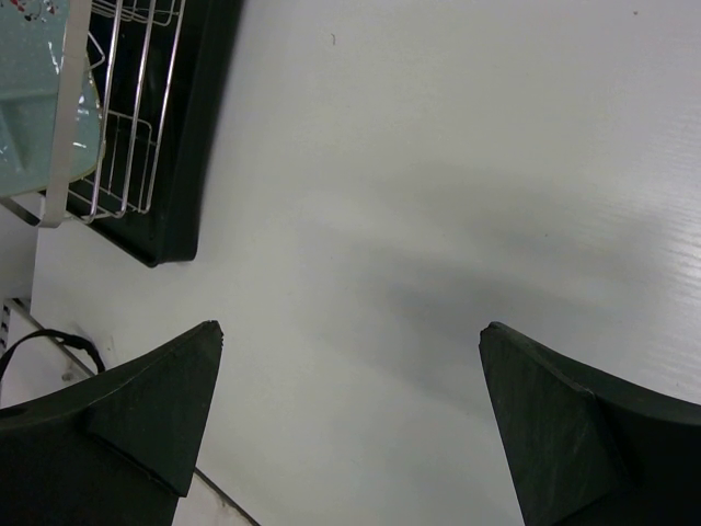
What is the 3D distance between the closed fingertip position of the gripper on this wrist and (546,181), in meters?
0.170

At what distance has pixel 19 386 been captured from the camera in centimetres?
66.9

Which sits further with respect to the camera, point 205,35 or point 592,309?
point 205,35

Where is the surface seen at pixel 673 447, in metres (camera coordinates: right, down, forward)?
(0.045, 0.026, 0.061)

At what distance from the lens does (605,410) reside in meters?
0.077

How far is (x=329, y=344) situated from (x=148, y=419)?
0.823ft

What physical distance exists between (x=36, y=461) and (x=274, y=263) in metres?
0.314

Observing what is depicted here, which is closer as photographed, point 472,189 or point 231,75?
point 472,189

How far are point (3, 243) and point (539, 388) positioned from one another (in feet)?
2.808

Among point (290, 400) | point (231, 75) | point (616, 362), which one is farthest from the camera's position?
point (231, 75)

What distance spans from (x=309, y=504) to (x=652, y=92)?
377mm

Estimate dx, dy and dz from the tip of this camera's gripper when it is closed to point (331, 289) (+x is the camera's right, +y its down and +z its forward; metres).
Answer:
(-0.019, -0.005, 0.193)

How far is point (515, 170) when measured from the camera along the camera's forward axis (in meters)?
0.262

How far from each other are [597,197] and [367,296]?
0.164 meters

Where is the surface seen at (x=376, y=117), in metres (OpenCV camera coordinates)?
(0.013, -0.110, 0.314)

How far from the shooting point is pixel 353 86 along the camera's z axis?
32.4cm

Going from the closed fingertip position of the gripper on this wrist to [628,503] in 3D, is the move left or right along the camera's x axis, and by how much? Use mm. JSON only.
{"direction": "right", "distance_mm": 48}

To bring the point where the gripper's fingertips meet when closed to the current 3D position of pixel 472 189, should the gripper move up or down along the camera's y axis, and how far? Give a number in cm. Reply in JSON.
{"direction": "up", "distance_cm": 7.2}

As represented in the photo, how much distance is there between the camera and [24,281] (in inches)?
28.71

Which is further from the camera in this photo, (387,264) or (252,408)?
(252,408)

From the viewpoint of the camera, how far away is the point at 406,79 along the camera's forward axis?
29.9 centimetres

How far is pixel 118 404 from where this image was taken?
0.084 meters

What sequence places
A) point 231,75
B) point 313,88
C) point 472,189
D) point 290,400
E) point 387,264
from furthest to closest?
point 231,75 > point 290,400 > point 313,88 > point 387,264 > point 472,189

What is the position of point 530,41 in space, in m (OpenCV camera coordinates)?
(0.102, -0.135, 0.254)

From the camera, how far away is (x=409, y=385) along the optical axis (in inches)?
12.04

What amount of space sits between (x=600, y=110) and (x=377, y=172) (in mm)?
145

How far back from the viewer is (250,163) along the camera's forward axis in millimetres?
386
